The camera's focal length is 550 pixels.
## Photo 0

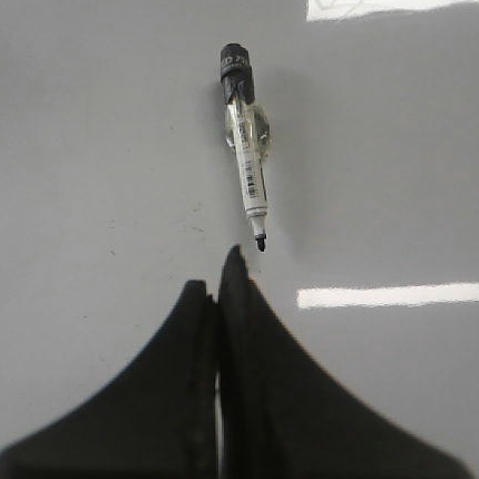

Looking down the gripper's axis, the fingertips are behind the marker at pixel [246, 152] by 24 centimeters.
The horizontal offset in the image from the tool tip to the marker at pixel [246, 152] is 2 centimeters right.
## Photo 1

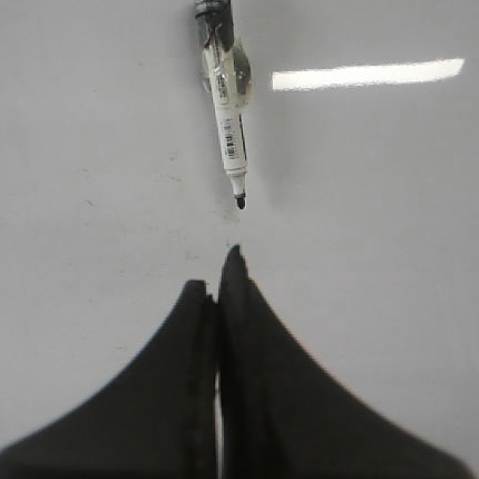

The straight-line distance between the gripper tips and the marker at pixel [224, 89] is 22 centimeters.
